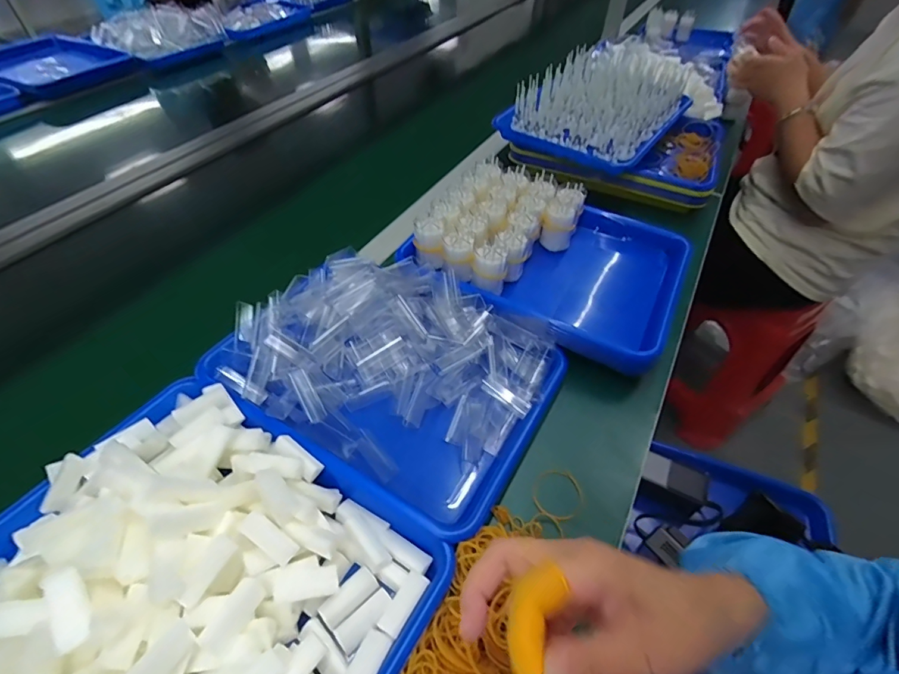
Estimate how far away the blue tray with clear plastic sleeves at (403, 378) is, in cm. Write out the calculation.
Edge pixels: (241, 303), (508, 482)
Real size ≈ 33.8 cm
Size in pixels = √((508 − 241)² + (482 − 303)²) = 321 px
Focal length ≈ 440 px
Depth = focal length × real size ÷ size in pixels = 440 × 33.8 ÷ 321 = 46.3 cm
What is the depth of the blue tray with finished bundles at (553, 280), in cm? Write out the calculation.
Edge pixels: (421, 217), (666, 340)
Real size ≈ 36.0 cm
Size in pixels = √((666 − 421)² + (340 − 217)²) = 274 px
Depth = focal length × real size ÷ size in pixels = 440 × 36.0 ÷ 274 = 57.8 cm
